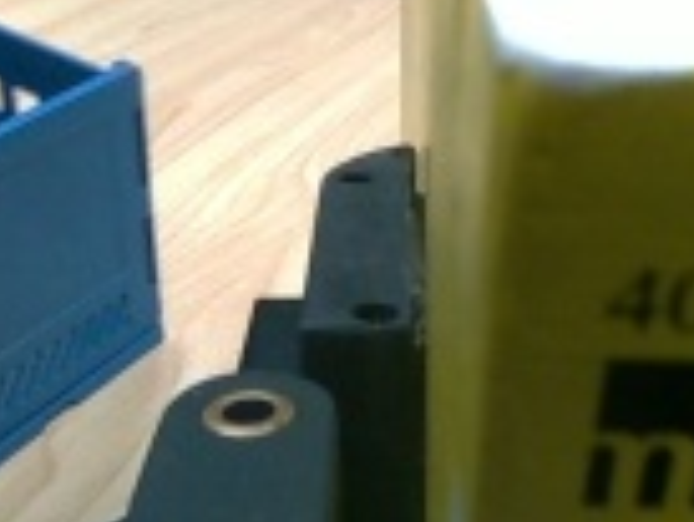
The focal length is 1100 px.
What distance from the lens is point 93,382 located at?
0.327 m

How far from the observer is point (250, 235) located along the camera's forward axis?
393 mm

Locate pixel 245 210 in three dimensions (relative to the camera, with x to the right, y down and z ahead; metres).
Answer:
(-0.037, -0.019, 0.405)

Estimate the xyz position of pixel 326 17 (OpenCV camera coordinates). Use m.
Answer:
(-0.010, -0.120, 0.539)

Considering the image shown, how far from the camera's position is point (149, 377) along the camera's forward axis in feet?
1.100

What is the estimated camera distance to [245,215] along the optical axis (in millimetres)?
403

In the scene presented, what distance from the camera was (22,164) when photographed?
0.270 meters

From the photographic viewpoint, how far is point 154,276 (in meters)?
0.334

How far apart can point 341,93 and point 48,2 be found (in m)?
0.167

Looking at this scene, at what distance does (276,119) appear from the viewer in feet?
1.505

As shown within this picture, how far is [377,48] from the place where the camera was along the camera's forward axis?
1.685 feet

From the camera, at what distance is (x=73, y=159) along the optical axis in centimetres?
28.5

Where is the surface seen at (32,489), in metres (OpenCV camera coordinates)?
(-0.083, 0.060, 0.300)
